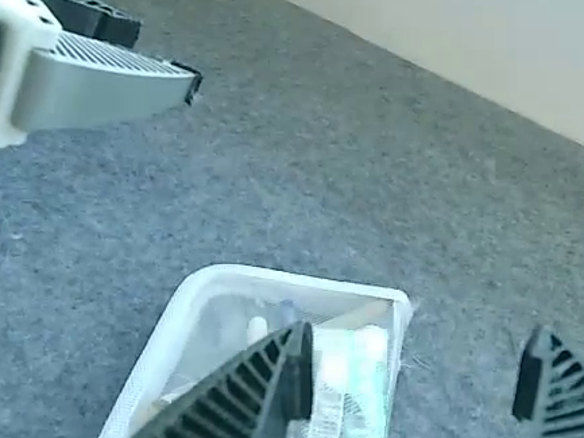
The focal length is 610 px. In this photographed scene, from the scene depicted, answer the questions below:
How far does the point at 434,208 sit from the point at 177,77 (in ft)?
0.862

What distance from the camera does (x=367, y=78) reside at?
556mm

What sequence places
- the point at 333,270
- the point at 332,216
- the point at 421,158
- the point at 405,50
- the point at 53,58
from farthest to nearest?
1. the point at 405,50
2. the point at 421,158
3. the point at 332,216
4. the point at 333,270
5. the point at 53,58

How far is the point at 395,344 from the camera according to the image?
0.313 m

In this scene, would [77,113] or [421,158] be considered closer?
[77,113]

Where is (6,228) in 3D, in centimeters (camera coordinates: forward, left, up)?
(38.1, 16.7, -0.6)

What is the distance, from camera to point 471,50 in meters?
0.552

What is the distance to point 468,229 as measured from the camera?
1.375 ft

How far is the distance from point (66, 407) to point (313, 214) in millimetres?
189

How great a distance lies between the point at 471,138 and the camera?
0.504 meters

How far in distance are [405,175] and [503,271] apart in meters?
0.108

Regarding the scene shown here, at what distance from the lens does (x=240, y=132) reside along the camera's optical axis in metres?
0.476

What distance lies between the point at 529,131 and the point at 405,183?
0.153 meters

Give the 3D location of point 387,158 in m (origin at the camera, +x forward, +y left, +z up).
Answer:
(0.470, -0.075, 0.048)

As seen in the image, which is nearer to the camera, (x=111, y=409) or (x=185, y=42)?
(x=111, y=409)

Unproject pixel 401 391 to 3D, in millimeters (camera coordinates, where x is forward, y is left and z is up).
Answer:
(320, -58, -92)

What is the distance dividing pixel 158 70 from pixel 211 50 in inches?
14.40

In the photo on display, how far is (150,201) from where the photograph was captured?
0.409m

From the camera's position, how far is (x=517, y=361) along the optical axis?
1.112 feet

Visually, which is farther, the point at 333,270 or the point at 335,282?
the point at 333,270

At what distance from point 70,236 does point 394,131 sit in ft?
0.851

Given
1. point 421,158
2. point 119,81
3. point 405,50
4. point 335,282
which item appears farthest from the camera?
point 405,50

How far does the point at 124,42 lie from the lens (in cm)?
24.0
